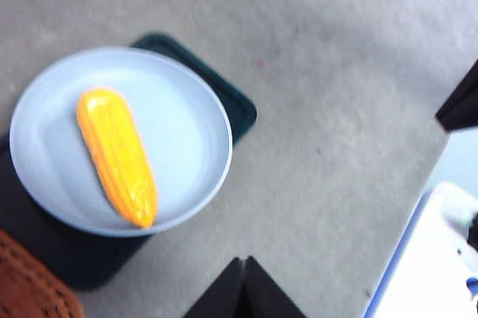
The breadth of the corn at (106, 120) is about 4.7 cm.
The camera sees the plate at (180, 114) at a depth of 44.4 cm.
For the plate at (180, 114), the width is 20.2 cm.
